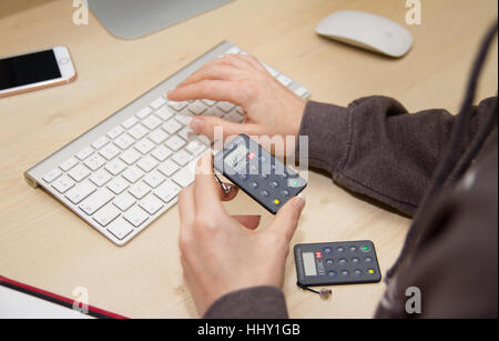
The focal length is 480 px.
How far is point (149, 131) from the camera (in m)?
0.59
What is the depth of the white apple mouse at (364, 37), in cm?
76.2
